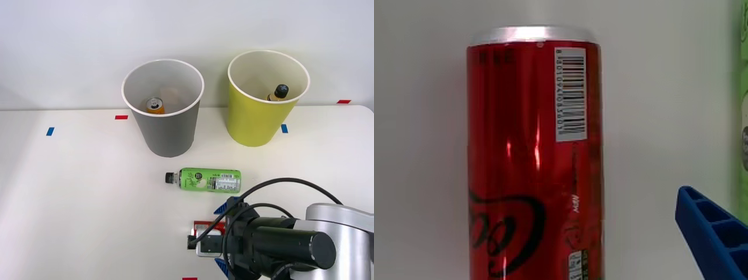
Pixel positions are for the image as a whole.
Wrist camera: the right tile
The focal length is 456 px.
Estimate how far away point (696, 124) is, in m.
0.232
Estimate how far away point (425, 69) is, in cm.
19.5
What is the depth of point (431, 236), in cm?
19.2
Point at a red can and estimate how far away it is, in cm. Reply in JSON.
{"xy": [534, 178], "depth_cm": 15.3}
